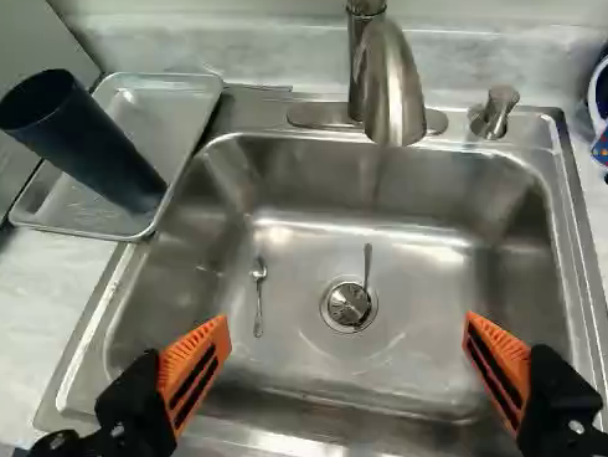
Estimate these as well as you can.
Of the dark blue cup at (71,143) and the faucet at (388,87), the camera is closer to the faucet.
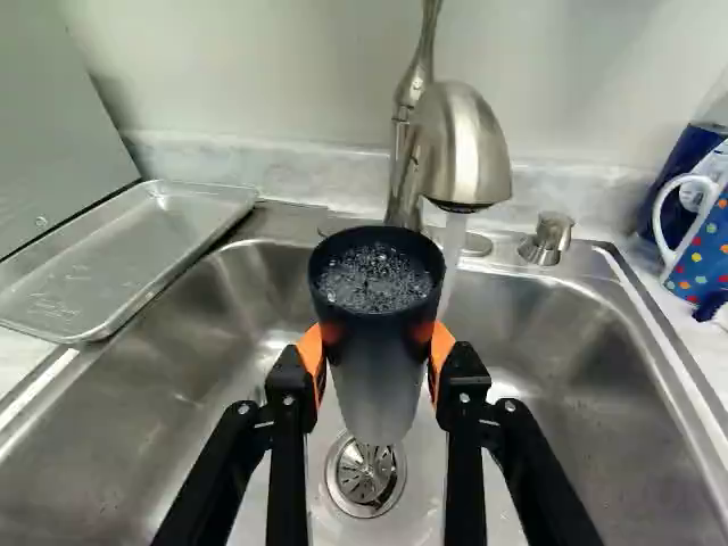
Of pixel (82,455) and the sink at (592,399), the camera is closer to pixel (82,455).
